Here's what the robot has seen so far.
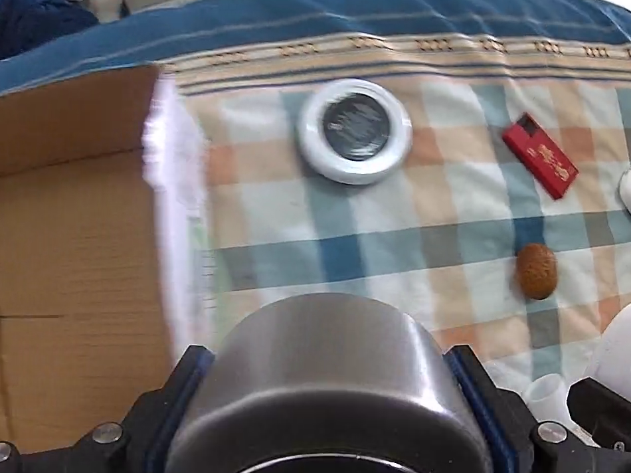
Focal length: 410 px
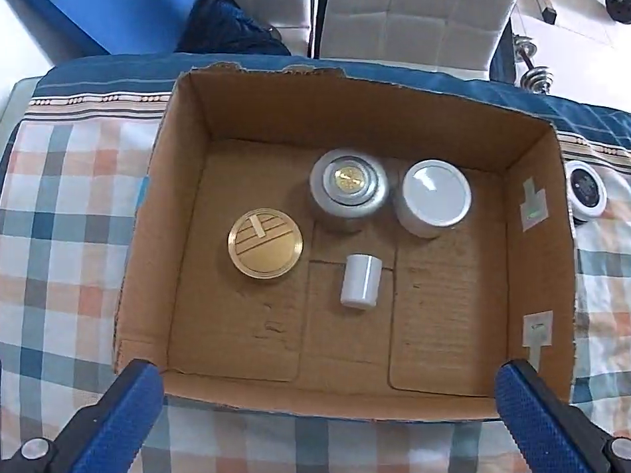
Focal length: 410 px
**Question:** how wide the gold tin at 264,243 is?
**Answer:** 0.064 meters

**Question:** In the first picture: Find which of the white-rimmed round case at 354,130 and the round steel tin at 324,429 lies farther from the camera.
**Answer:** the white-rimmed round case

